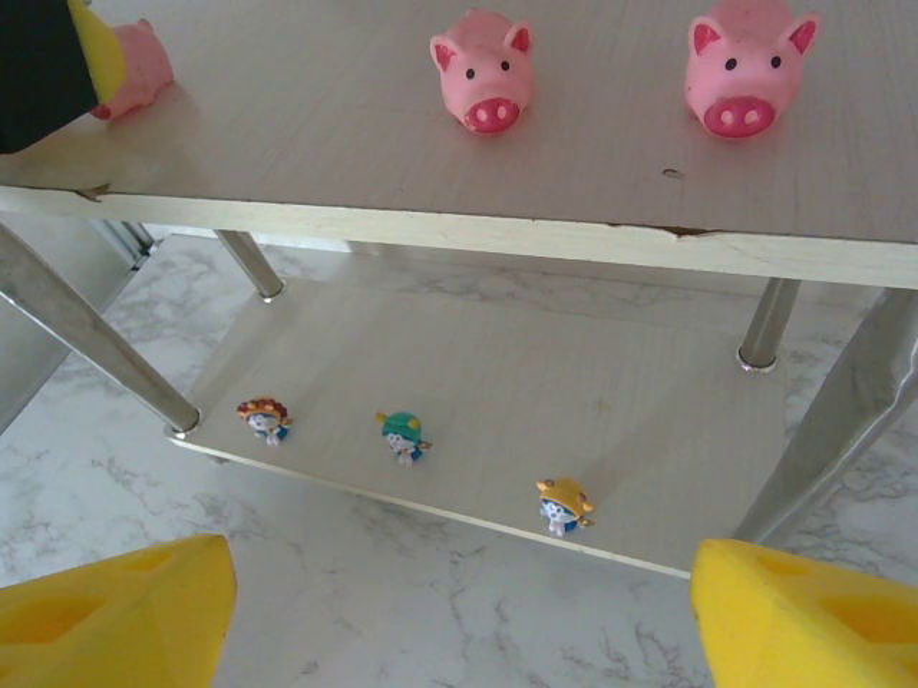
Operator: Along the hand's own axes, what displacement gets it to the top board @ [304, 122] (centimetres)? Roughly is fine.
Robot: 6 centimetres to the left, then 6 centimetres up, then 17 centimetres forward
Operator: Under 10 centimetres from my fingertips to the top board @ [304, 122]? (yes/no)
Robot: no
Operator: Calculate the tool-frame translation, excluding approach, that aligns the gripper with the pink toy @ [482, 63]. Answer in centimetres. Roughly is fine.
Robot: 1 centimetre to the right, then 8 centimetres up
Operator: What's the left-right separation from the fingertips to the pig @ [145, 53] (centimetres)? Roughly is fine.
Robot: 14 centimetres to the left
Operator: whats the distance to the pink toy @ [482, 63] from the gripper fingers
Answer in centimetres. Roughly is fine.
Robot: 15 centimetres
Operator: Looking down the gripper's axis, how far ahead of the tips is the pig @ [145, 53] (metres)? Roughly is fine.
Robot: 0.21 metres
